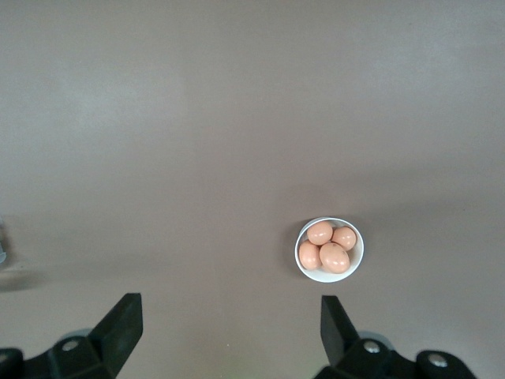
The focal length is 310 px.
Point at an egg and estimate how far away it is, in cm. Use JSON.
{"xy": [334, 257], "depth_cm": 49.8}
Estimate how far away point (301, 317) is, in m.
0.603
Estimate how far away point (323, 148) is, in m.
0.530
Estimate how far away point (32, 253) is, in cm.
57.4
